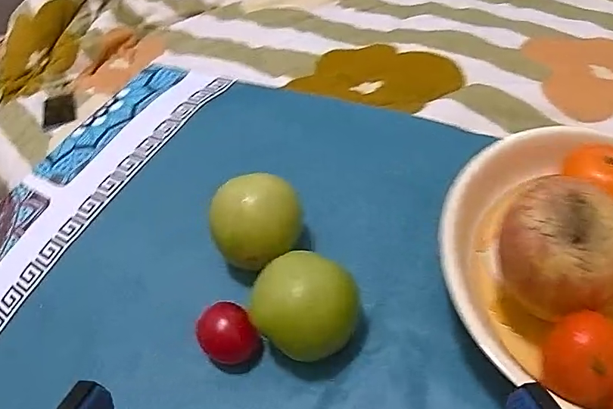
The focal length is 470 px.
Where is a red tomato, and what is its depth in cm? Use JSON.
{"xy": [228, 333], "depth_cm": 23.1}
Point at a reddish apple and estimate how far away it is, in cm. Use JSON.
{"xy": [567, 241], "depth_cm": 17.8}
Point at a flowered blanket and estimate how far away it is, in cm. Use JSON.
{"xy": [381, 26], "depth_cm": 80.9}
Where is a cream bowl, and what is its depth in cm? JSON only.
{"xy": [465, 260], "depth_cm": 23.1}
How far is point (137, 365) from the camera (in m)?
0.256
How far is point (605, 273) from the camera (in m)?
0.170
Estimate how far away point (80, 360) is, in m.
0.263
